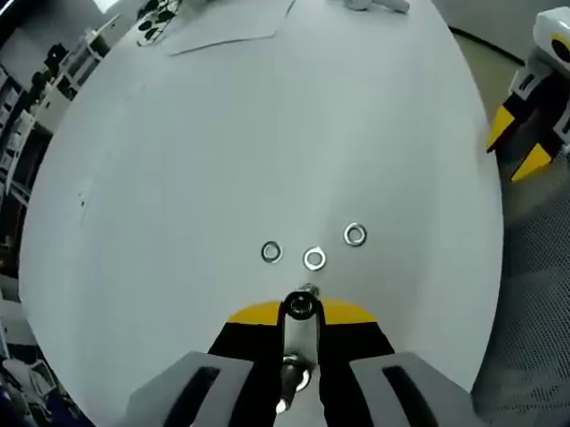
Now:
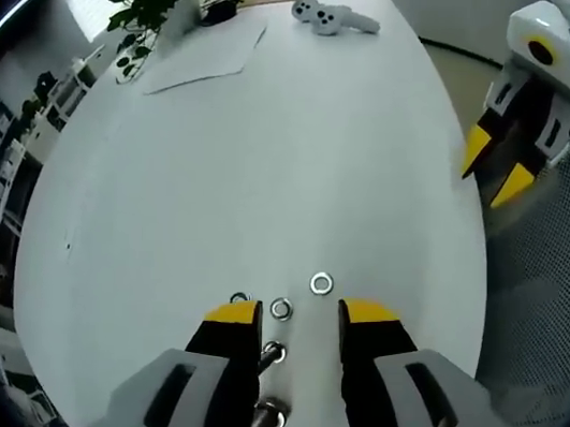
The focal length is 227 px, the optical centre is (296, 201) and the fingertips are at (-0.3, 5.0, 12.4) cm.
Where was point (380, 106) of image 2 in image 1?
[411, 80]
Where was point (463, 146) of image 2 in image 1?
[486, 125]
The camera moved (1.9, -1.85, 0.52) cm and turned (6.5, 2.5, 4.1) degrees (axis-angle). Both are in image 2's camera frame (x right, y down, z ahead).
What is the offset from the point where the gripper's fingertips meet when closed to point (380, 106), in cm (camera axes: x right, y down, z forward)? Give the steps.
Match in image 1: (411, 80)
Lens distortion: too large to triangulate
Depth ≈ 24.9 cm
Right of the camera ≈ 10.4 cm
Down from the camera ≈ -11.7 cm
From the fingertips = (right, down, depth) − fingertips = (10.4, -11.7, 24.9) − (-0.3, 5.0, 12.4) = (10.7, -16.7, 12.5) cm
Between the fingers? no
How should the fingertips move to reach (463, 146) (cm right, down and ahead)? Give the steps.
Match in image 1: (486, 125)
Lens distortion: too large to triangulate
Depth ≈ 21.0 cm
Right of the camera ≈ 19.9 cm
Down from the camera ≈ -6.5 cm
From the fingertips = (right, down, depth) − fingertips = (19.9, -6.5, 21.0) − (-0.3, 5.0, 12.4) = (20.2, -11.5, 8.6) cm
Between the fingers? no
